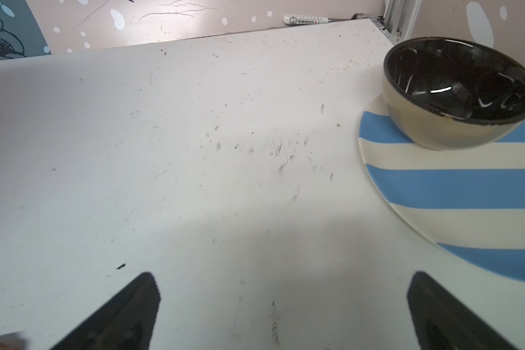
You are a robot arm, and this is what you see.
* **end effector tip to the black bowl at (x=461, y=86) distance (cm):** 23.4
* **the blue-striped plate at (x=504, y=191) along-axis distance ahead of gripper (cm):** 10.3
